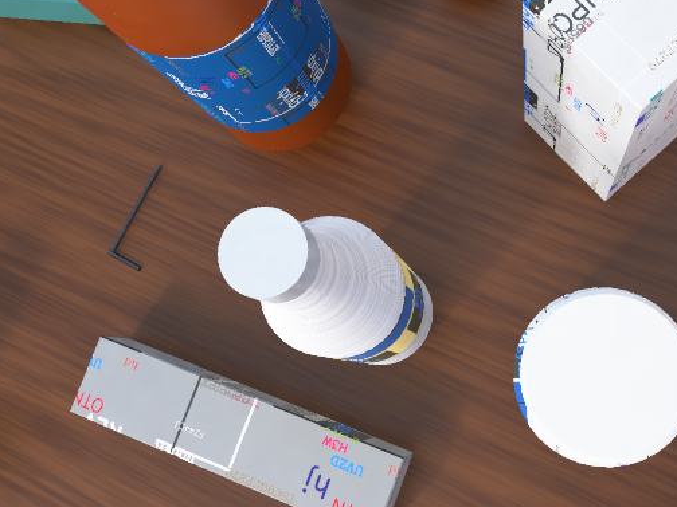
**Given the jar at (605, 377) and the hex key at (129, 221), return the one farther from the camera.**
The hex key is more distant.

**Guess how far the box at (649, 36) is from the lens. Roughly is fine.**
The camera is 13 inches from the box at (649, 36).

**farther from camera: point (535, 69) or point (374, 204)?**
It would be point (374, 204).

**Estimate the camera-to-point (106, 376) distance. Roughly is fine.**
The camera is 20 inches from point (106, 376).

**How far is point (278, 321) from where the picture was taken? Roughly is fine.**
14 inches or so.

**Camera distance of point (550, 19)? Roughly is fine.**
The camera is 13 inches from point (550, 19).

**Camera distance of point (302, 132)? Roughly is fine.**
20 inches or so.

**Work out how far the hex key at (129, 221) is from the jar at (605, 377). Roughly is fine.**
I'd say 13 inches.

